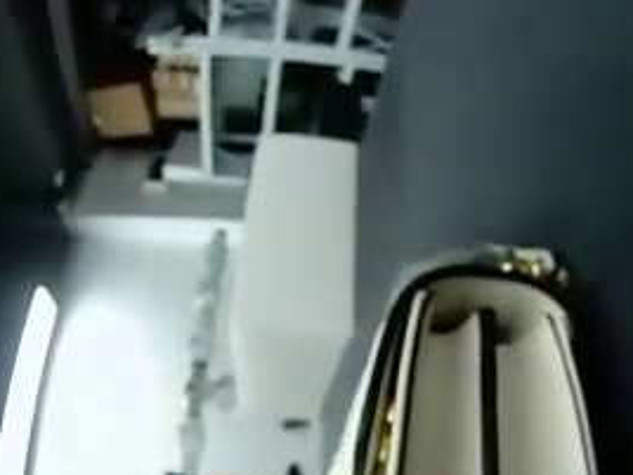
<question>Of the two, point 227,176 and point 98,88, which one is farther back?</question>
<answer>point 227,176</answer>
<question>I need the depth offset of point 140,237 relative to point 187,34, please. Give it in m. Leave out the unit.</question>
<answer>1.01</answer>
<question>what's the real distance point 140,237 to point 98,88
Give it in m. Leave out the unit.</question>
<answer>1.18</answer>
